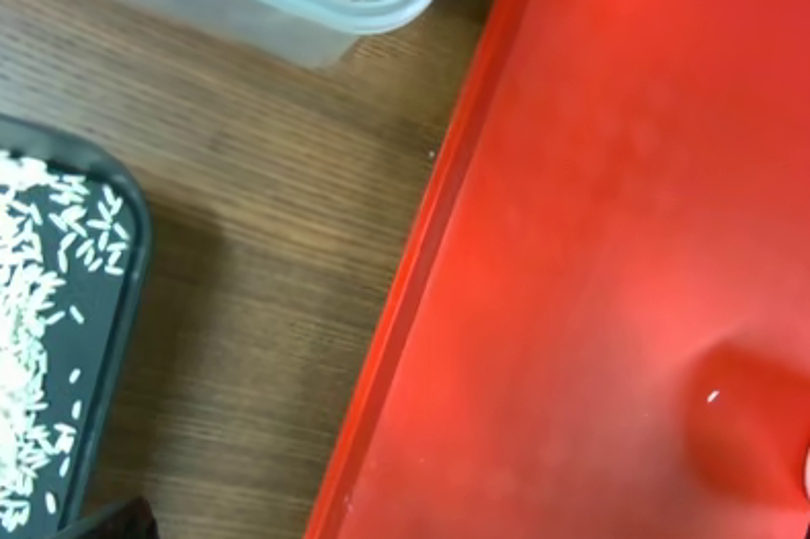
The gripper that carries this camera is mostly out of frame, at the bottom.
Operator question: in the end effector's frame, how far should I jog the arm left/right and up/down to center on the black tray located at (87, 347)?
Left by 12.6 cm, then down by 3.5 cm.
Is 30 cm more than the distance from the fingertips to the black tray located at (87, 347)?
Yes.
